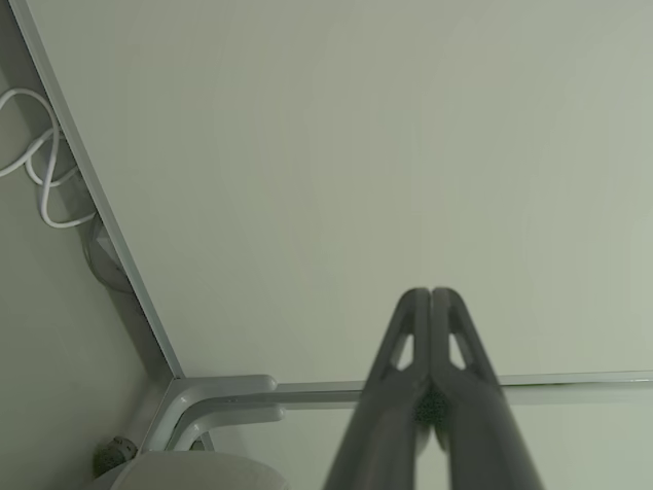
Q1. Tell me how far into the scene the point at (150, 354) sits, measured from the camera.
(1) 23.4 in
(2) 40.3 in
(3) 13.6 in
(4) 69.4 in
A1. 2

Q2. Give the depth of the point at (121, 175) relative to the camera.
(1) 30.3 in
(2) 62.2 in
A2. 1

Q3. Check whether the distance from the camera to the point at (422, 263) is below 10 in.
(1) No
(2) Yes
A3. 1

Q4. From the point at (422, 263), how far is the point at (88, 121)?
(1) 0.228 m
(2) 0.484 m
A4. 2

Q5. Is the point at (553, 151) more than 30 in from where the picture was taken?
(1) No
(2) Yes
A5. 1

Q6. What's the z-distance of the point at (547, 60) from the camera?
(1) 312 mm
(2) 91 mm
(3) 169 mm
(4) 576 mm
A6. 4

